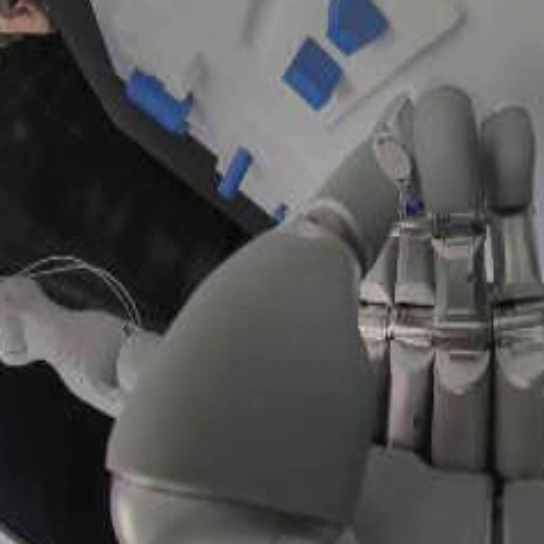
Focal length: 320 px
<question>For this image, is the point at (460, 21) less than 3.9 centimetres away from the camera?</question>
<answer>No.</answer>
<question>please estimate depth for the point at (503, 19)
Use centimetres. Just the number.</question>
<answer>6.7</answer>
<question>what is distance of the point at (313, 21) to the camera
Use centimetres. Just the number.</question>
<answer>11.5</answer>
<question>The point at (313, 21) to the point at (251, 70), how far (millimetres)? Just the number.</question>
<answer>74</answer>
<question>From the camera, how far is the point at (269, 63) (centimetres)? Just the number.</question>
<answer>16.2</answer>
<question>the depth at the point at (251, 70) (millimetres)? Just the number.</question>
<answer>180</answer>
